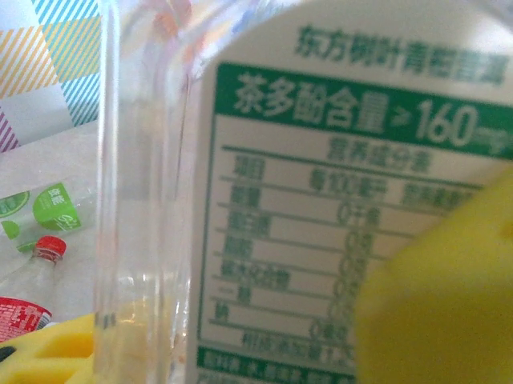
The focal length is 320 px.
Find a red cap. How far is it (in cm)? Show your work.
Location: (50, 248)
Edges: (46, 258), (54, 236)
Apparent span = √((54 - 46)² + (258 - 236)²) = 23 px
True span ≈ 2.6 cm
Depth = focal length × true span / apparent span = 320 × 2.6 / 23 = 36.2 cm
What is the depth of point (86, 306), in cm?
35.2
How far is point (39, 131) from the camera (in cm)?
51.6
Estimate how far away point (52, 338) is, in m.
0.064
